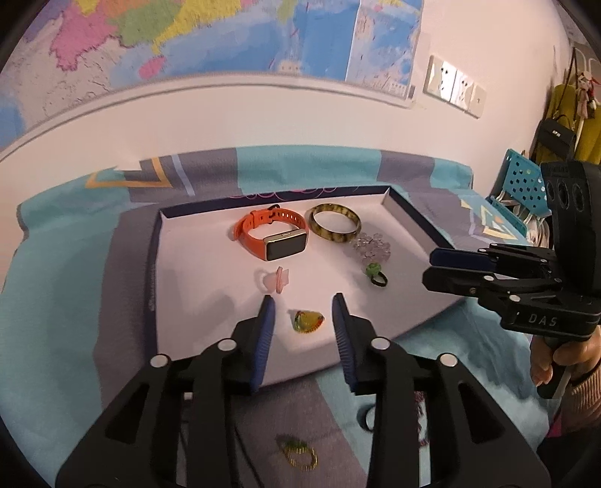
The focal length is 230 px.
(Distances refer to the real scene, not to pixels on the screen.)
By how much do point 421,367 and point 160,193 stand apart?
1.148ft

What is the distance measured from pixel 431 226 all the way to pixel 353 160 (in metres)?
0.184

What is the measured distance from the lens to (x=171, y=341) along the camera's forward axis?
5.51 inches

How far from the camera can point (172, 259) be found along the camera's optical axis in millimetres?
197

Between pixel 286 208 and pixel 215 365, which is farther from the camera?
pixel 286 208

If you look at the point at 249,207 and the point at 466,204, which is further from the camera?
the point at 466,204

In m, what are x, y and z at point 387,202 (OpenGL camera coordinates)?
(0.123, 0.058, -0.315)

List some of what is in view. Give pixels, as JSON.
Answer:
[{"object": "orange smartwatch", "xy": [271, 234]}, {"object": "gold-green ring", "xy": [299, 455]}, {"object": "amber-yellow ring", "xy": [309, 321]}, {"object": "pink ring", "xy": [271, 280]}, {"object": "shallow white tray", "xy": [210, 338]}, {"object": "clear crystal flower", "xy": [373, 247]}]

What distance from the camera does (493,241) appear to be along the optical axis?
0.996 ft

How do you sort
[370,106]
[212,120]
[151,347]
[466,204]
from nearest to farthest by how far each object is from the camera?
[151,347], [212,120], [370,106], [466,204]

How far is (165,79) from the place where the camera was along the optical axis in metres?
0.201

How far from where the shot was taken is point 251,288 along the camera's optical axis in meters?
0.189

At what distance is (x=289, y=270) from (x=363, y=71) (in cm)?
32.4

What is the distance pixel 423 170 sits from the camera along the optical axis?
44.5 cm

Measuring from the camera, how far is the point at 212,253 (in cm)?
21.0

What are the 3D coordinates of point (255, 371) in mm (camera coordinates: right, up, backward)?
(-16, -45, -70)

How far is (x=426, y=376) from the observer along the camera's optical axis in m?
0.061

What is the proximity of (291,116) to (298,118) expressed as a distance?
1.1cm
